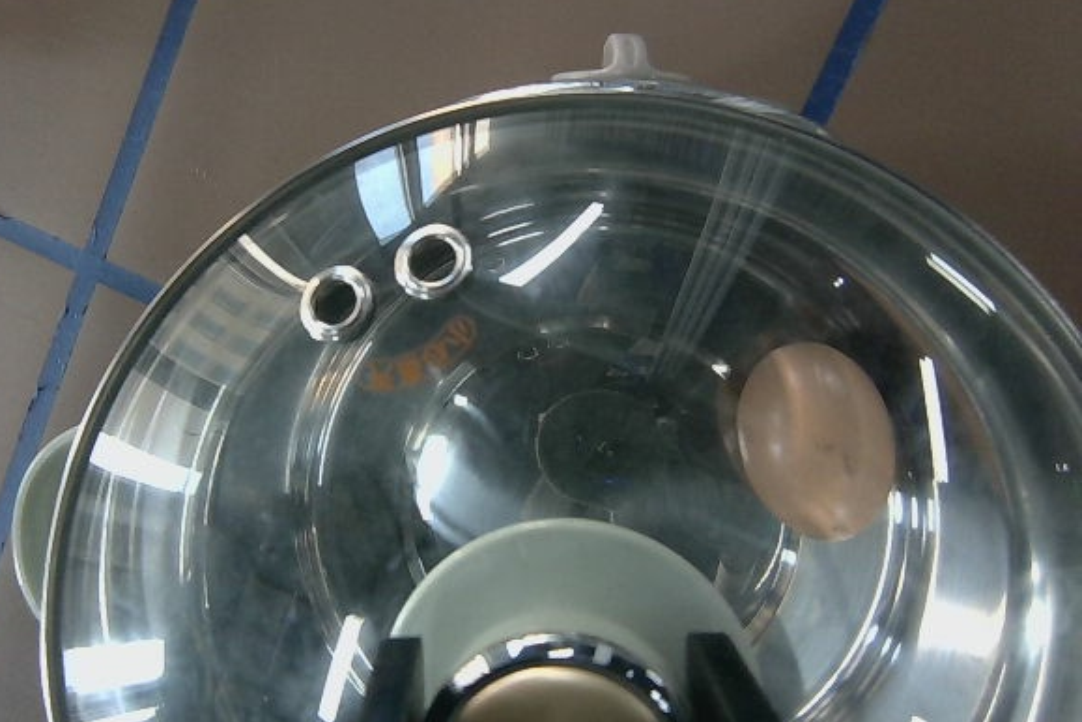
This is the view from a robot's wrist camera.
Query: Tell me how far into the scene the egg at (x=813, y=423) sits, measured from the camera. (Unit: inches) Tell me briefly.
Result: The estimated depth of the egg at (x=813, y=423) from the camera is 9.2 in.
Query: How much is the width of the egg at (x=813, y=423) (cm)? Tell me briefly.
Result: From the image, the width of the egg at (x=813, y=423) is estimated at 4.3 cm.
